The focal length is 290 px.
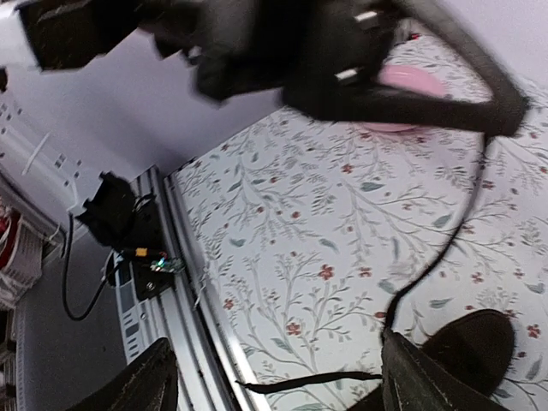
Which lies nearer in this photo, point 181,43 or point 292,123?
point 181,43

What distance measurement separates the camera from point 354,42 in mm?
82

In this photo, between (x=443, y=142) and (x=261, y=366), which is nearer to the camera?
(x=261, y=366)

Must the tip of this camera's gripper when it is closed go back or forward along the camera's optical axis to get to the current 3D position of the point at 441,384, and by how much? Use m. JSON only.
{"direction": "back", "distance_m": 0.036}

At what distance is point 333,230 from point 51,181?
365 millimetres

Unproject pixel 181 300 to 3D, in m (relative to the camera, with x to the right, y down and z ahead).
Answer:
(-0.130, 0.134, 0.378)

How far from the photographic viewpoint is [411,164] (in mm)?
383

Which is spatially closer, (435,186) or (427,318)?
(427,318)

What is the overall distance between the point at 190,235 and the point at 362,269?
26.5cm

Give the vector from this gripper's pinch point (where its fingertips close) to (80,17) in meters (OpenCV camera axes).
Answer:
(-0.106, -0.153, 0.017)

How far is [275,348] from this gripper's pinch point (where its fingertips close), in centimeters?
23.2

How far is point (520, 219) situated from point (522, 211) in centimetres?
1.5

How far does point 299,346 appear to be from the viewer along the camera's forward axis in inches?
11.51

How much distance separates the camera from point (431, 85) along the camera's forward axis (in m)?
0.436

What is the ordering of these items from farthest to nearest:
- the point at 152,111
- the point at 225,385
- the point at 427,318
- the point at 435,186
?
the point at 152,111 > the point at 435,186 > the point at 225,385 > the point at 427,318

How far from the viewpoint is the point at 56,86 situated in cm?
40.4

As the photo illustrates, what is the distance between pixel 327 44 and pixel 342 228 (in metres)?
0.299

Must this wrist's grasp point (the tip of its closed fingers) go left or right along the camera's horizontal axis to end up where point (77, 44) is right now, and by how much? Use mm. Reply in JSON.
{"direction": "left", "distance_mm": 115}

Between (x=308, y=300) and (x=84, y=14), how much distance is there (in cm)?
33.1

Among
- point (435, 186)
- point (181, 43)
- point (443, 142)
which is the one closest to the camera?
point (181, 43)

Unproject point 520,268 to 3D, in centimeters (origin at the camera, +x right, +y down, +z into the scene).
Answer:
(27.8, 7.3, 24.4)

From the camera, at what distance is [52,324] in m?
0.430

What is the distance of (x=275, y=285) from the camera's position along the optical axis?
347 millimetres

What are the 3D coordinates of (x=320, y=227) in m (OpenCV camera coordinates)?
(0.059, 0.030, 0.376)

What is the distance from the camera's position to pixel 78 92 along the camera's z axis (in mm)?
434

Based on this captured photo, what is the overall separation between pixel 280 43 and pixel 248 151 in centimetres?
43.9

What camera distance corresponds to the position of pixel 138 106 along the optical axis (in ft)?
1.676
